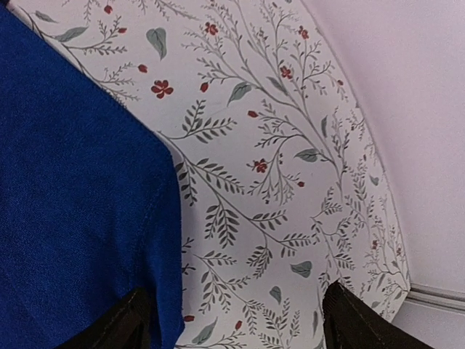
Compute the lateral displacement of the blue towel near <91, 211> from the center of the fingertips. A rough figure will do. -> left 10cm
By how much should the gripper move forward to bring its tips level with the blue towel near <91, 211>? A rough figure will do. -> 6cm
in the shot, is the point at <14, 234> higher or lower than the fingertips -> higher
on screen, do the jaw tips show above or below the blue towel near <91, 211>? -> below
